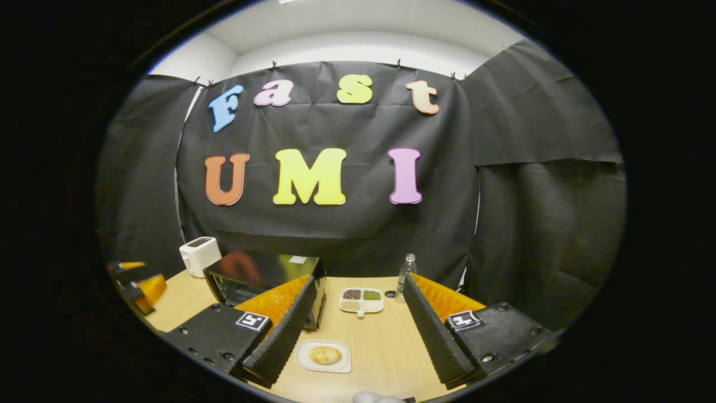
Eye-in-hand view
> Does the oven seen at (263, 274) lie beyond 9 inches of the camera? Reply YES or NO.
YES.
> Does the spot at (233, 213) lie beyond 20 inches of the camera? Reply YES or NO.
YES.
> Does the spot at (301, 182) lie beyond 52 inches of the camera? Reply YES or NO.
NO.
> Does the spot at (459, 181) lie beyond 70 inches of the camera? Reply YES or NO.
NO.
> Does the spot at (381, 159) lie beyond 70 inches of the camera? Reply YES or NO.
NO.
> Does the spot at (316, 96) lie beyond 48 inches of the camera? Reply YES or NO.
NO.
